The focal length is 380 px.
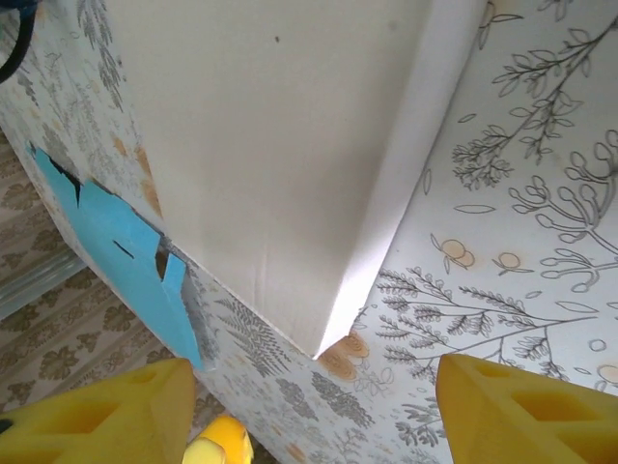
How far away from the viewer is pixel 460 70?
0.350ft

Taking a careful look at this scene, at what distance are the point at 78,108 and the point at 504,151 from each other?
336 millimetres

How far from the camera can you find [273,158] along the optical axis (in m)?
0.136

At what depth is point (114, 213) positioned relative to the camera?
0.384 meters

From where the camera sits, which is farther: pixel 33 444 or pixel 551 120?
pixel 551 120

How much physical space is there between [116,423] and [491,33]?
4.81 inches

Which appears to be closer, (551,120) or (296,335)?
(551,120)

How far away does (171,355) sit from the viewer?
804mm

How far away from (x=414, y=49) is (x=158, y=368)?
93 millimetres

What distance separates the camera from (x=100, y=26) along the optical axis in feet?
0.719

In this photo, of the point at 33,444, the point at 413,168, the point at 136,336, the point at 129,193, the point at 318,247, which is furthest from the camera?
the point at 136,336

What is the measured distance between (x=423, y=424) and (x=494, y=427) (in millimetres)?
205

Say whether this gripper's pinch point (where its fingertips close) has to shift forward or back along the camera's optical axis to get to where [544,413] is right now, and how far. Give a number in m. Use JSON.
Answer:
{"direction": "back", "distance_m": 0.021}

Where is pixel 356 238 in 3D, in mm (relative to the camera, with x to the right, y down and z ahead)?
(16, 2, 132)

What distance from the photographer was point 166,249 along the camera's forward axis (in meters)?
0.376

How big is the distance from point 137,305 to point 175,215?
375 millimetres

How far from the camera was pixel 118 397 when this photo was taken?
0.072m

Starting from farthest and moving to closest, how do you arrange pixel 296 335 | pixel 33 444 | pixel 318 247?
pixel 296 335 > pixel 318 247 > pixel 33 444

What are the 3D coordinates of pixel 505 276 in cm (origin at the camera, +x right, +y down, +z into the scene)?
(7.2, 1.7, 13.8)

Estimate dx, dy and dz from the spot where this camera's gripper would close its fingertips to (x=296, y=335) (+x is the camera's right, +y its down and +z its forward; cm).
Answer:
(-0.9, 2.1, 11.1)

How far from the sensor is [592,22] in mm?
85

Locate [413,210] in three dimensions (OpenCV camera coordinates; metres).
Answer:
(0.040, -0.008, 0.148)

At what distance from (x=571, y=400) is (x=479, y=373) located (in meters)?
0.016

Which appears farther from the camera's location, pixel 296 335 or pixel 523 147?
pixel 296 335

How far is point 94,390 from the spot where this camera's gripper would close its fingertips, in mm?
49

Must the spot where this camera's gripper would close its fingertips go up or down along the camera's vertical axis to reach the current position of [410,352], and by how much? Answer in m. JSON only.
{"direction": "down", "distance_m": 0.030}

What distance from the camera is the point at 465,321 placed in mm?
165
